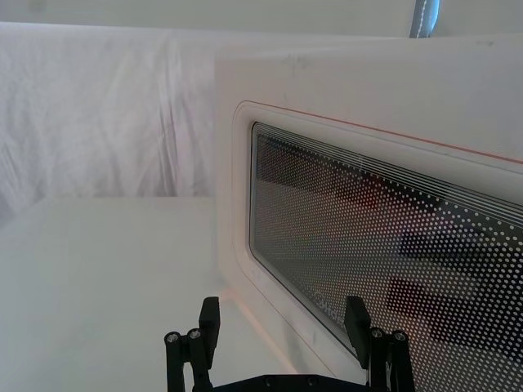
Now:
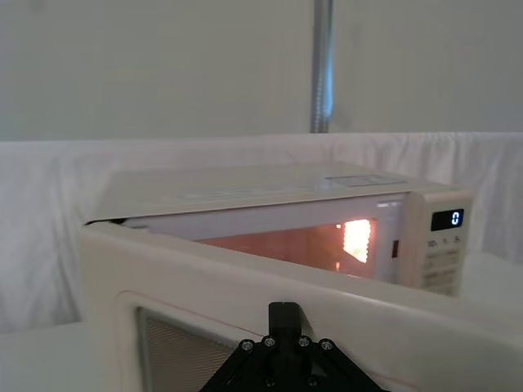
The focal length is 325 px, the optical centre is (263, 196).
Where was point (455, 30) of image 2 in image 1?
out of view
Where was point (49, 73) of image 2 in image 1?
out of view
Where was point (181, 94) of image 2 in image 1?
out of view
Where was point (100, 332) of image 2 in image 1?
[230, 146]
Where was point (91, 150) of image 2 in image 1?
[196, 38]
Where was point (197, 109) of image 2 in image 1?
[290, 14]
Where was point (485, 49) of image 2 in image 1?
out of view
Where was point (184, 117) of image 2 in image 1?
[277, 23]
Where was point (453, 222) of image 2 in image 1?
out of view
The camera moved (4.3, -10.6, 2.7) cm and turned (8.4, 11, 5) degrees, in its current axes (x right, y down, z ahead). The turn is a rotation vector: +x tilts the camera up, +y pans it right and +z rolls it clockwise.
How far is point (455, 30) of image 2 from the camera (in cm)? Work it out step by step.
Match in image 1: out of view, so can't triangulate
Estimated depth ≈ 100.5 cm
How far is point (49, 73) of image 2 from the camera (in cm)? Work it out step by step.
Match in image 1: out of view, so can't triangulate
Estimated depth ≈ 72.0 cm
